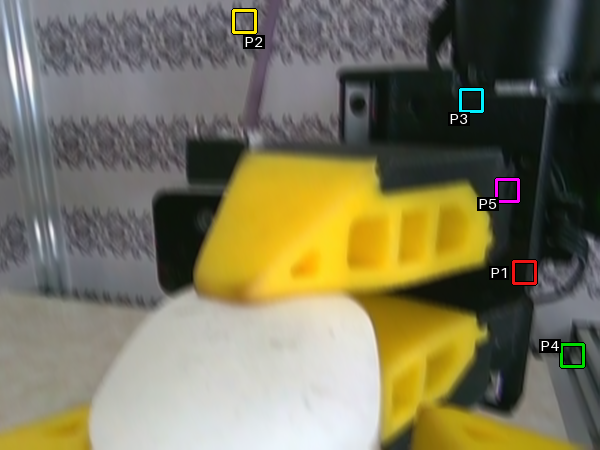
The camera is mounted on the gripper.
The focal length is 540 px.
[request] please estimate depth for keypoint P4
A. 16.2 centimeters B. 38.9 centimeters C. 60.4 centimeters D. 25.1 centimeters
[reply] C
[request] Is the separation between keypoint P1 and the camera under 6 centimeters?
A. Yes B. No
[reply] B
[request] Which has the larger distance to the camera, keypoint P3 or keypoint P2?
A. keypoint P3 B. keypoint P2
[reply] B
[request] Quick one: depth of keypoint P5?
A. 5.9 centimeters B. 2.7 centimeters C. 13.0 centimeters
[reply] C
